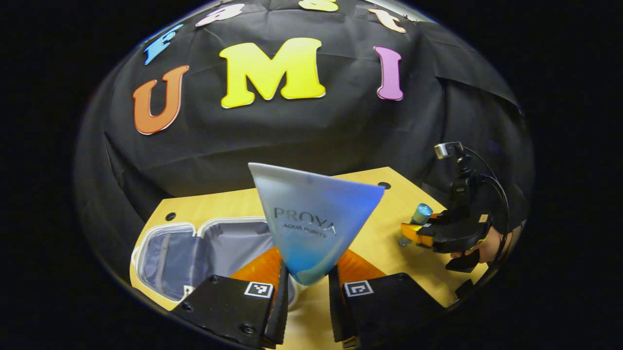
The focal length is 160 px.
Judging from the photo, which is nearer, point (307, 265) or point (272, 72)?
point (307, 265)

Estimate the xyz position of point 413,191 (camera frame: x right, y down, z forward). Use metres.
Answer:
(0.405, 0.064, 0.510)

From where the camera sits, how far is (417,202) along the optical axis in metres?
0.449

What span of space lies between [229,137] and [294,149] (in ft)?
0.763

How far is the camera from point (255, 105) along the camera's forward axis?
427 millimetres

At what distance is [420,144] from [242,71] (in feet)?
2.873

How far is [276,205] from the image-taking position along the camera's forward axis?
0.071m

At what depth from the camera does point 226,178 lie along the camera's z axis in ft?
1.691

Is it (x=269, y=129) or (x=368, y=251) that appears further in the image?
(x=269, y=129)

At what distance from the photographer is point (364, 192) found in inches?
2.46

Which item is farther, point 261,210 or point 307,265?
point 261,210

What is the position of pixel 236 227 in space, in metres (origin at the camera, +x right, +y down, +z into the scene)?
(-0.183, 0.142, 0.329)

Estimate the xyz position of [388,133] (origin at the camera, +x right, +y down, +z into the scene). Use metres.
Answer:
(0.335, -0.214, 0.584)

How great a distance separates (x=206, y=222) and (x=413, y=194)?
2.225 feet

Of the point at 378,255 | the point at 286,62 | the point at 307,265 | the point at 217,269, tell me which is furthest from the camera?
the point at 286,62

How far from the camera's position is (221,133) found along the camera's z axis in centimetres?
43.9

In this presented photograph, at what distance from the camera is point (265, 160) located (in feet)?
1.720

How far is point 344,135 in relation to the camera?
1.806 feet

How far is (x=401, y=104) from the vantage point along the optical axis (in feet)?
1.716

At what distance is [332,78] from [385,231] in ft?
1.887

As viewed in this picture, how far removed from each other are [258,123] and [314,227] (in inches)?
18.86

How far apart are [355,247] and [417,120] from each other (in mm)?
698

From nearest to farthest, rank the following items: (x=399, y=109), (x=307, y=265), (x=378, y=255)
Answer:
(x=307, y=265) < (x=378, y=255) < (x=399, y=109)
